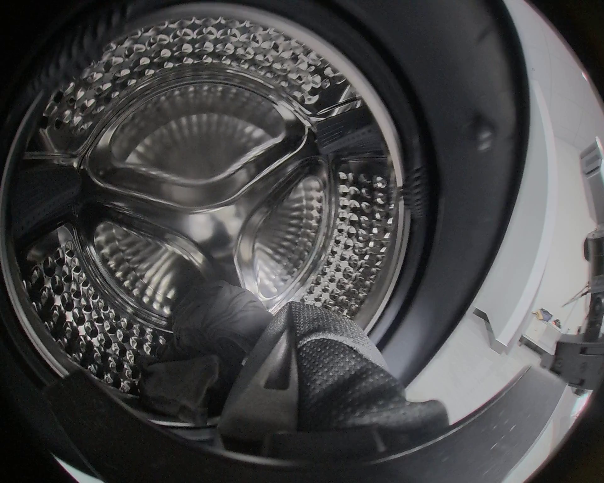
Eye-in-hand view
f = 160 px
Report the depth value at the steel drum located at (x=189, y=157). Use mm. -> Maybe 191mm.
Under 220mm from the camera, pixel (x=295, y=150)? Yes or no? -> no
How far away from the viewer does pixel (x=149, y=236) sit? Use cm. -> It's roughly 19.7cm from the lens.
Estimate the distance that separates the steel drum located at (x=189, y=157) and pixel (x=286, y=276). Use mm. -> It comes to 292mm.
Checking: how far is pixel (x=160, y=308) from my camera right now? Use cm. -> Maybe 25.4cm.
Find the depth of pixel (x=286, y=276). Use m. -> Approximately 0.362m.
